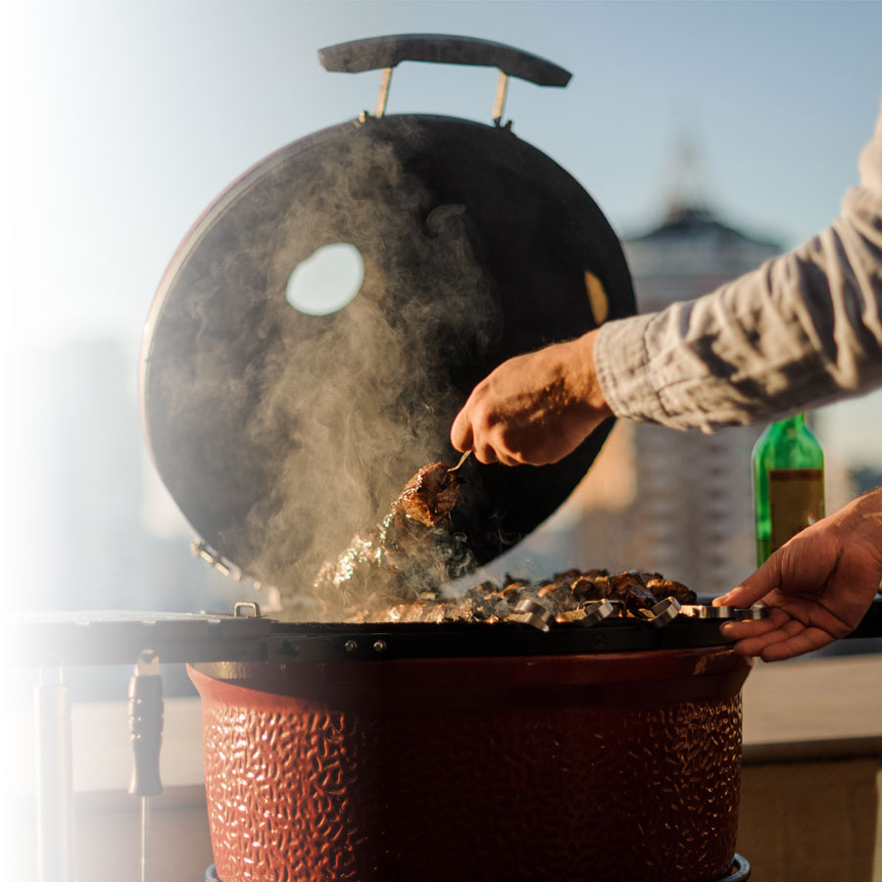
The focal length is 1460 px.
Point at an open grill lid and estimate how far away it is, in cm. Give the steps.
Location: (391, 350)
Opposite edges: (195, 526), (563, 72)
Size in pixels = √((563 - 195)² + (526 - 72)²) = 584 px
Physical size ≈ 57.4 cm
Depth = focal length × physical size / size in pixels = 1460 × 57.4 / 584 = 143.5 cm
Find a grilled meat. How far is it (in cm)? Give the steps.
Location: (397, 553)
Opposite edges: (334, 615), (458, 474)
Size in pixels = √((458 - 334)² + (615 - 474)²) = 188 px
Physical size ≈ 17.3 cm
Depth = focal length × physical size / size in pixels = 1460 × 17.3 / 188 = 134.4 cm
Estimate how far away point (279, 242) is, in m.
1.396
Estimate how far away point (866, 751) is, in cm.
179.4
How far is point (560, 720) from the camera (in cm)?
110.1
